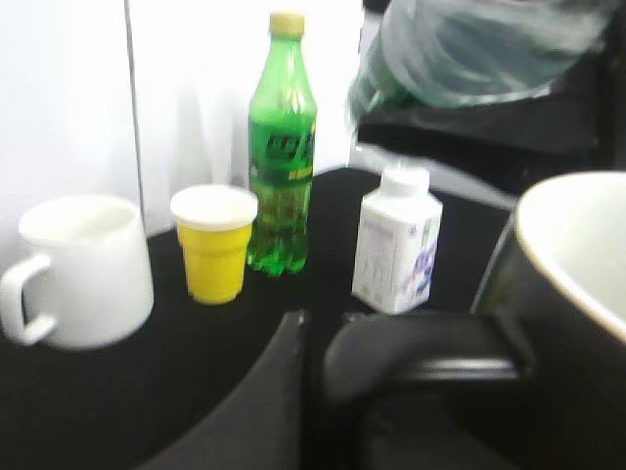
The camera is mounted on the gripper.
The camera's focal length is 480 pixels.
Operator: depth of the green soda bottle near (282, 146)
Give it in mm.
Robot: Around 406 mm.
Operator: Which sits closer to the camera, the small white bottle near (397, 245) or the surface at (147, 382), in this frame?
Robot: The surface at (147, 382) is closest.
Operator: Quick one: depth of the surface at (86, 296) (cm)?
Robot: 33.9 cm or so.
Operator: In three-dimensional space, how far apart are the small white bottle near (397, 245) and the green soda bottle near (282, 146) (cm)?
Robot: Best guess: 12.7 cm.
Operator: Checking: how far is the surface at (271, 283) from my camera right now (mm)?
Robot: The camera is 450 mm from the surface at (271, 283).
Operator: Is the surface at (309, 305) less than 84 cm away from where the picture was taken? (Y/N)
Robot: Y
